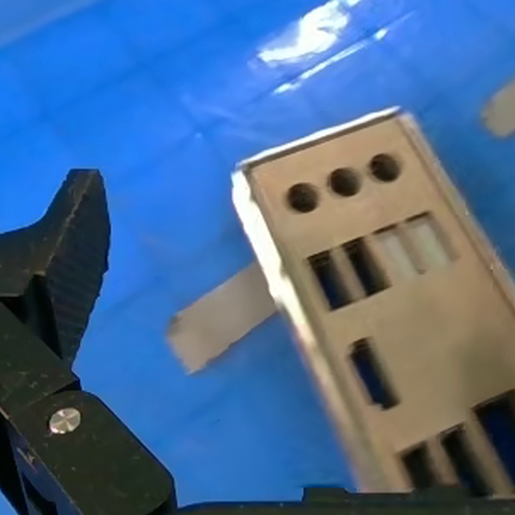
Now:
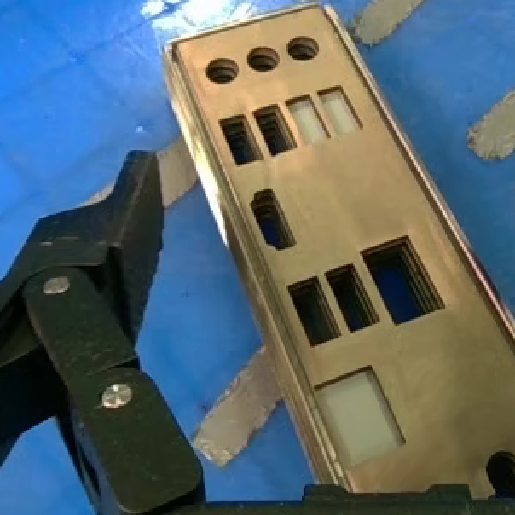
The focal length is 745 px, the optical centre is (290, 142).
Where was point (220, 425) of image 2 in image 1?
out of view
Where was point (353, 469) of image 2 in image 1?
out of view
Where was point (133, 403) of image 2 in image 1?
on the gripper
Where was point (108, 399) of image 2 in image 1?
on the gripper
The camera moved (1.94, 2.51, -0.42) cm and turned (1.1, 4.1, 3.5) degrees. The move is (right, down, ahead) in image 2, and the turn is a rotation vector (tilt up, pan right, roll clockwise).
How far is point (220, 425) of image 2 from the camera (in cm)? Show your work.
In image 1: out of view, so can't triangulate
Depth by eye ~ 14.5 cm
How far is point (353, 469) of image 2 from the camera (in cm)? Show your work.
In image 1: out of view, so can't triangulate
Depth by eye ~ 13.1 cm
